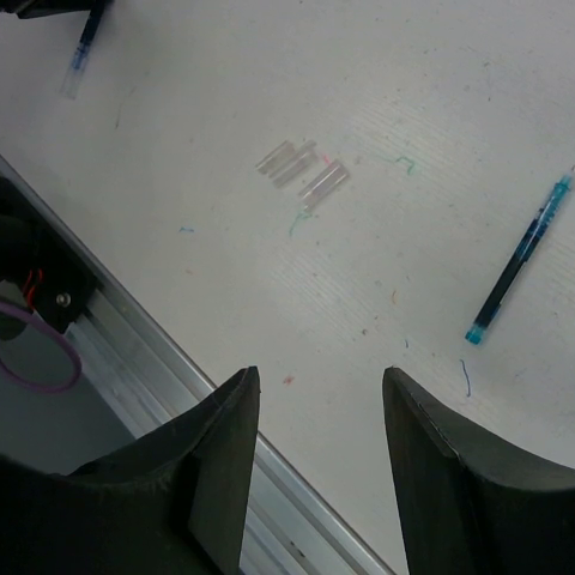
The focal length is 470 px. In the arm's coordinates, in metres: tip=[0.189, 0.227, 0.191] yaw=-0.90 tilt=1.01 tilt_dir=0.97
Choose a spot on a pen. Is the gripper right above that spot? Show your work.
Pen: pixel (567, 185)
Spot straight below the gripper: (437, 337)
Gap right in the picture ≈ 0.081 m
Gap up in the picture ≈ 0.092 m
Picture right, in the arm's axes = (cos(yaw), sin(yaw)) = (cos(-0.90), sin(-0.90)) = (0.622, -0.783)
Picture up, in the arm's axes = (-sin(yaw), cos(yaw)) = (0.783, 0.622)
Move = gap right * picture right + gap up * picture up = 0.081 * (0.622, -0.783) + 0.092 * (0.783, 0.622) = (0.122, -0.006) m
Goal = tip + move = (0.189, 0.227) + (0.122, -0.006) = (0.311, 0.221) m
Distance to move = sqrt(0.122^2 + (-0.006)^2) = 0.122 m
Lined up (within 0.02 m)? 0.122 >= 0.02, so no
